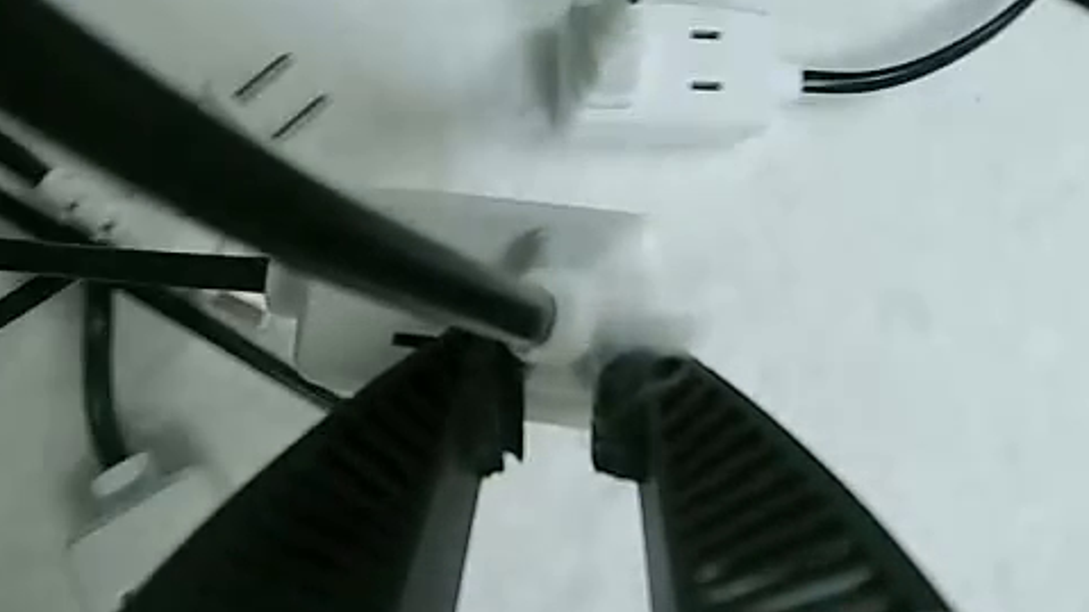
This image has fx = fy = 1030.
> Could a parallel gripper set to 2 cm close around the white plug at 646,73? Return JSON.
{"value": false}
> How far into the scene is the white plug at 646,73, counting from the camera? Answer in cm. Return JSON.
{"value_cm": 22.8}
